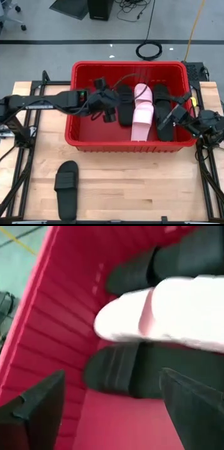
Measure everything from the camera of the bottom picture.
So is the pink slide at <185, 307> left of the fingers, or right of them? right
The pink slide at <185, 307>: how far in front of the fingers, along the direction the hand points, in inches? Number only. 6.4
